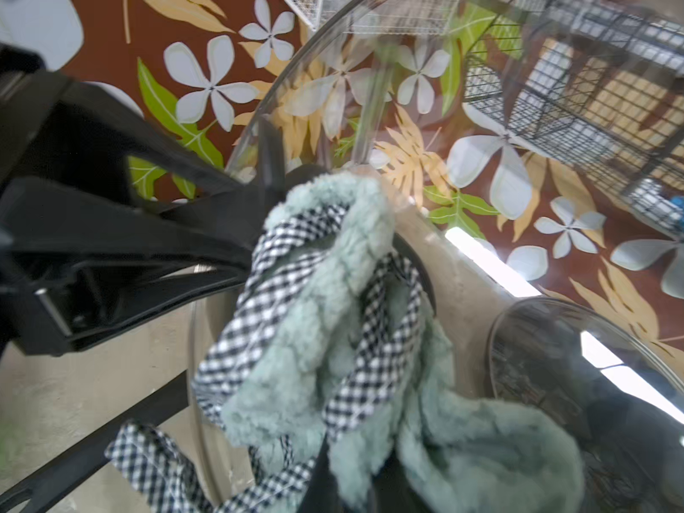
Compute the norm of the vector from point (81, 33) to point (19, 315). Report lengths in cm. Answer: 44.5 centimeters
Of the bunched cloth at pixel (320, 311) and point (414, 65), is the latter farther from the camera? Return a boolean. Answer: True
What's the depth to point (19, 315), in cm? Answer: 9.1 centimeters
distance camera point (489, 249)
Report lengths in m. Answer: 0.596 meters
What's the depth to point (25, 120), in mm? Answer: 90 millimeters
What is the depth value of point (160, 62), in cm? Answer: 42.8 centimeters
